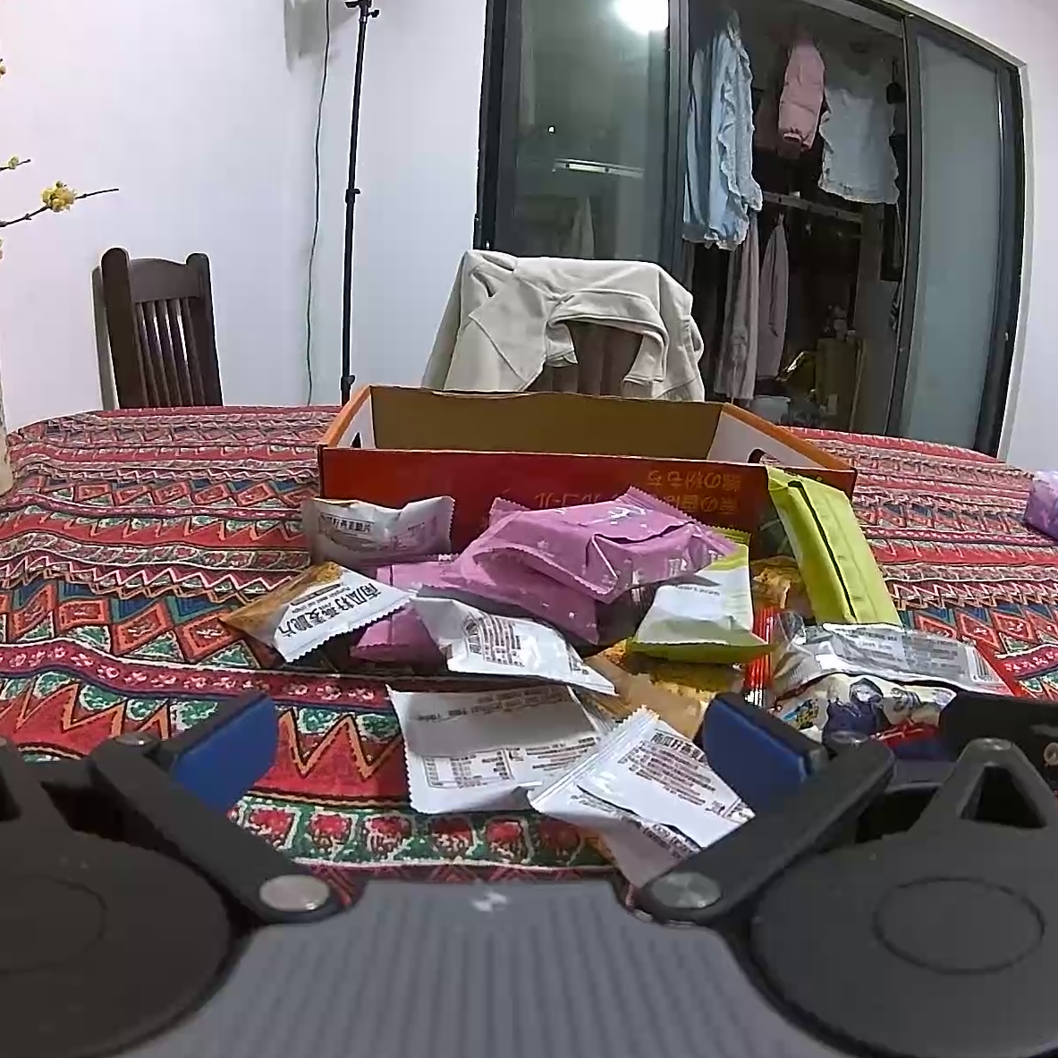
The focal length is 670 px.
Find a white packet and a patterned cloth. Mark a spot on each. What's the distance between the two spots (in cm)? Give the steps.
White packet: at (480, 642), depth: about 22.8 cm
Patterned cloth: at (53, 614), depth: about 28.8 cm
Difference across the image: about 22.1 cm
Depth difference = 28.8 - 22.8 = 6.0 cm
Distance = sqrt(difference across the image^2 + depth difference^2) = sqrt(22.1^2 + 6.0^2) = 22.9 cm
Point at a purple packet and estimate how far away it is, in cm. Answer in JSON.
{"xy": [599, 549], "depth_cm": 26.4}
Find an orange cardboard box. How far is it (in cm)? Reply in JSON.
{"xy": [655, 436], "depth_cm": 58.6}
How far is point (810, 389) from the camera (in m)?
3.799
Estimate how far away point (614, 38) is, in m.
1.801
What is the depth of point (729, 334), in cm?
319.0
